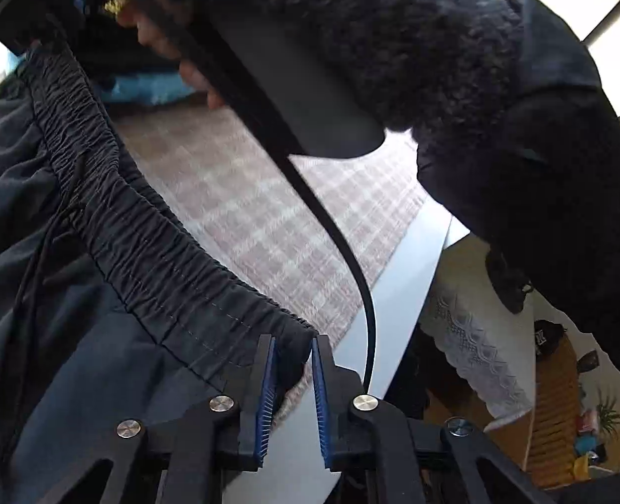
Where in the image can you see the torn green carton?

I don't see a torn green carton.

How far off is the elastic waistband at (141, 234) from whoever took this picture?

Roughly 16.8 centimeters.

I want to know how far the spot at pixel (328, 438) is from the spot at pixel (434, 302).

The distance is about 72.8 centimeters.

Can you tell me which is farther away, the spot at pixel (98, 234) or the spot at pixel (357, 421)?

The farther one is the spot at pixel (98, 234).

